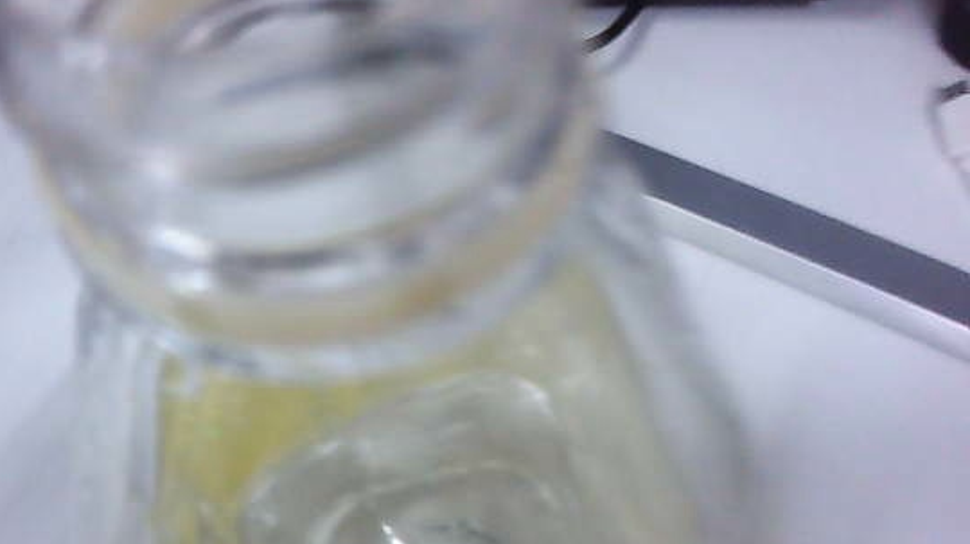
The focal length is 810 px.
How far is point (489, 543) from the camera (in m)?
0.185
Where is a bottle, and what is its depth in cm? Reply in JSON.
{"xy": [360, 395], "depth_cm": 20.7}
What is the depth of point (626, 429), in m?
0.199
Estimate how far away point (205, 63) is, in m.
0.263
